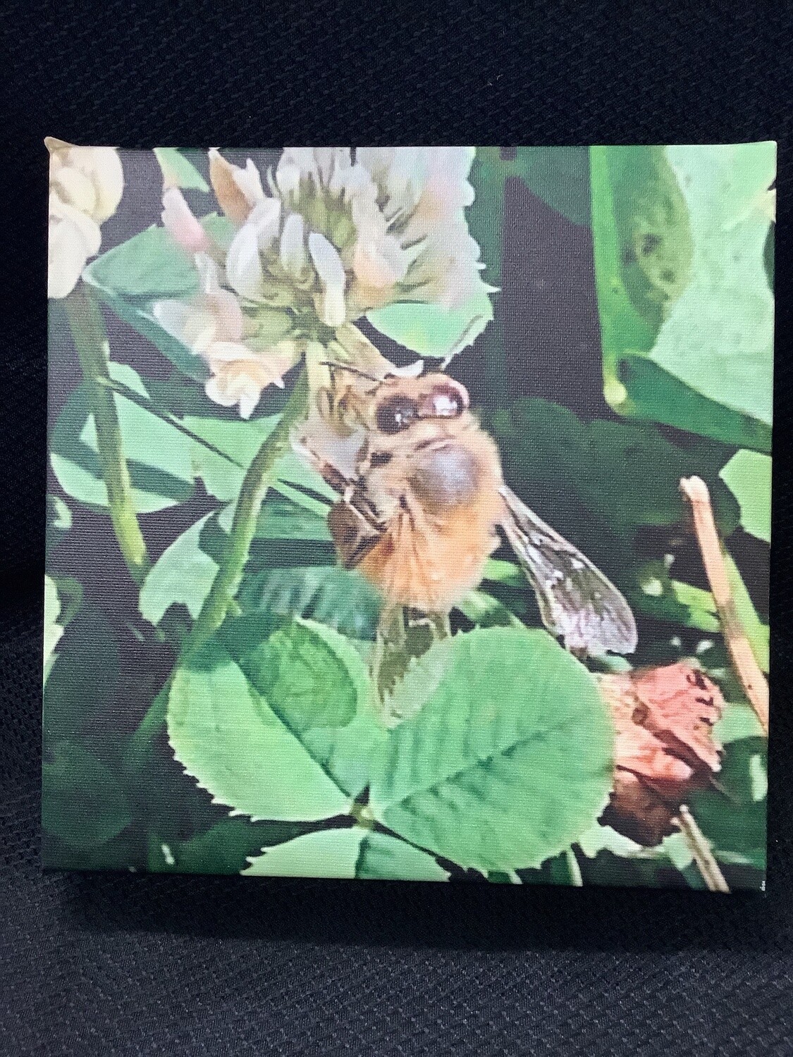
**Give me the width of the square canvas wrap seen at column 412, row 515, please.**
~0.203 metres

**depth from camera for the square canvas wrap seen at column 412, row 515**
~0.397 metres

